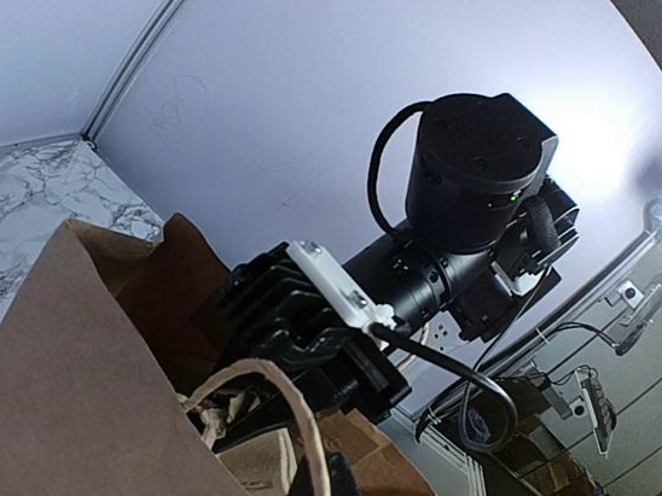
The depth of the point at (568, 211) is 24.0 centimeters.
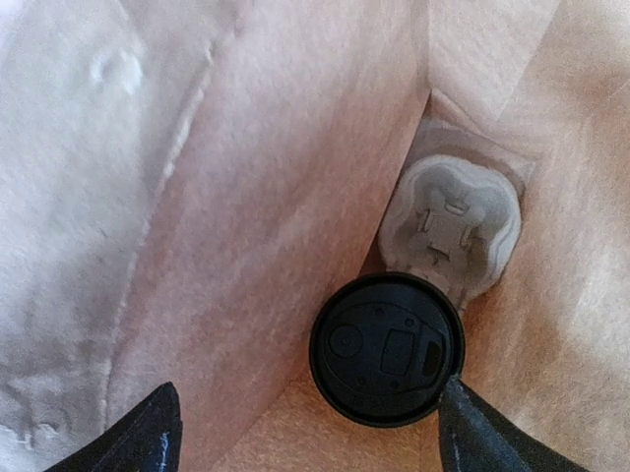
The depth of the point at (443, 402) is 9.2 centimeters.
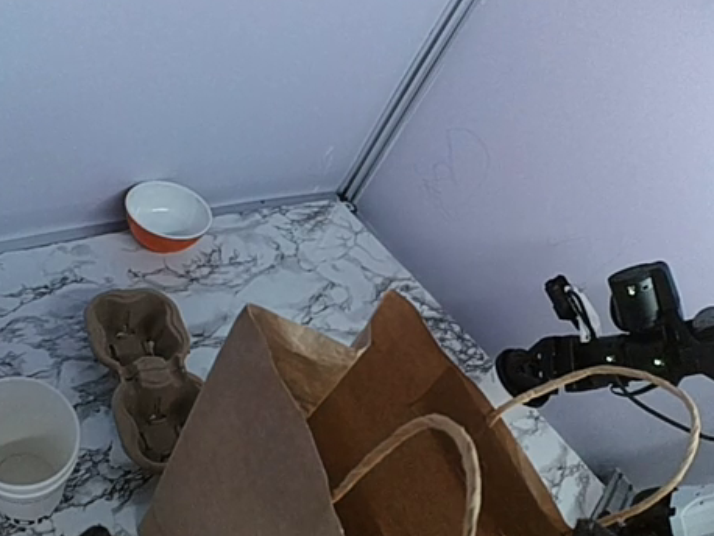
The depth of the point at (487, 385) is 78.8 centimeters.
